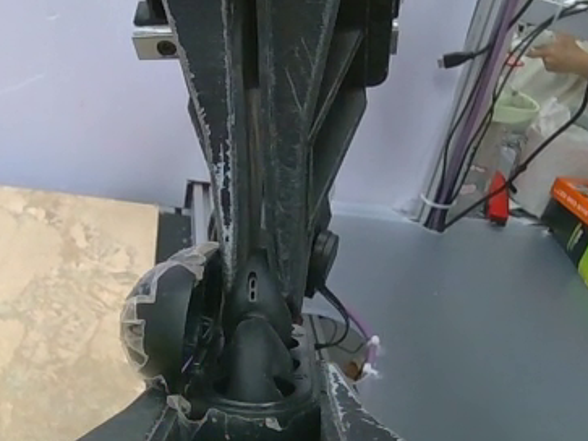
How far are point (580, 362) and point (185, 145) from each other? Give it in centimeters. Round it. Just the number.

47

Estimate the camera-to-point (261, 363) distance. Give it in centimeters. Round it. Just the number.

12

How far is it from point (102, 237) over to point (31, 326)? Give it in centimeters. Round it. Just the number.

15

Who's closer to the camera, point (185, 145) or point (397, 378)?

point (397, 378)

